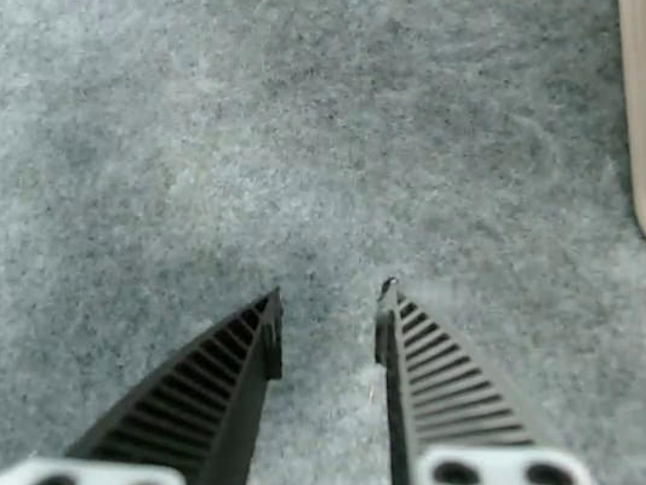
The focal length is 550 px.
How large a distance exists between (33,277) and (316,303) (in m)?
0.09

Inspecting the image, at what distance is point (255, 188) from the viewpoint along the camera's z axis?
0.17 m

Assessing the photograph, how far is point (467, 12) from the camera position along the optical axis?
0.17m

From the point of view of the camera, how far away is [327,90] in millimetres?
171

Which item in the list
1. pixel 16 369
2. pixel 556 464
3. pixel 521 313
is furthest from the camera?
pixel 16 369

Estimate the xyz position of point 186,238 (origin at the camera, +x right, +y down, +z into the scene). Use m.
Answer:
(-0.042, -0.001, 0.169)

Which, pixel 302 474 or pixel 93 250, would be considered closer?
pixel 302 474

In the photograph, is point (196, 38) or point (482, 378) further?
point (196, 38)

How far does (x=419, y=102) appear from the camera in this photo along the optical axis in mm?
164

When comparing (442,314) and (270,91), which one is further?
(270,91)

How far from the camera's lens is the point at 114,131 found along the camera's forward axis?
18.2 centimetres

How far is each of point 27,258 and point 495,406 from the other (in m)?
0.15

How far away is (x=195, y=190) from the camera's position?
6.74 inches

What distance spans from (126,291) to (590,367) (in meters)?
0.13

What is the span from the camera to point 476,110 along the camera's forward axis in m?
0.16

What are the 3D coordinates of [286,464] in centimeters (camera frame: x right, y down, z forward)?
(-1.0, 5.9, 14.9)

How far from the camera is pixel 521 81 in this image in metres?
0.16

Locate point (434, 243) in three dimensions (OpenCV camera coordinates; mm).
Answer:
(31, 0, 155)

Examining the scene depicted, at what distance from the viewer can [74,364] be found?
0.17m

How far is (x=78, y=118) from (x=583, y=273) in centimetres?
16.5

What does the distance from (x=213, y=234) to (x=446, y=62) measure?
0.09 meters

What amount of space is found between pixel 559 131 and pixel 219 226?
0.335 ft

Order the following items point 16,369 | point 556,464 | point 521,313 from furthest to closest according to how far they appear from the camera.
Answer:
point 16,369, point 521,313, point 556,464
